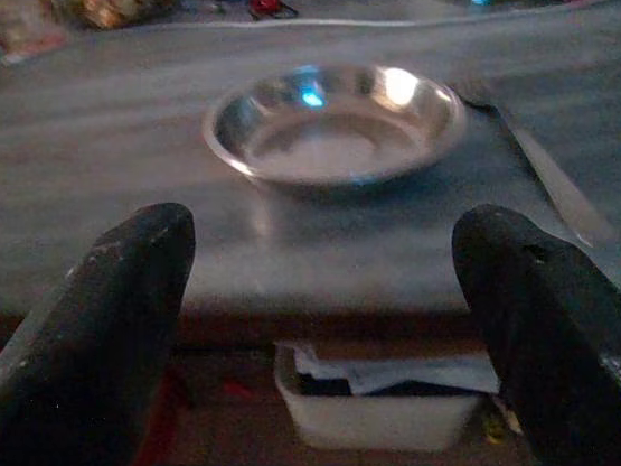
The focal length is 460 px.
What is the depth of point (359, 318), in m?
0.199
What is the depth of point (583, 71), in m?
0.325
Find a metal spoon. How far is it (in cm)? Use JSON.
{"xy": [590, 225], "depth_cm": 21.3}
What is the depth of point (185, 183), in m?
0.272
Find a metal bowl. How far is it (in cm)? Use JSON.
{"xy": [311, 127], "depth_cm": 29.4}
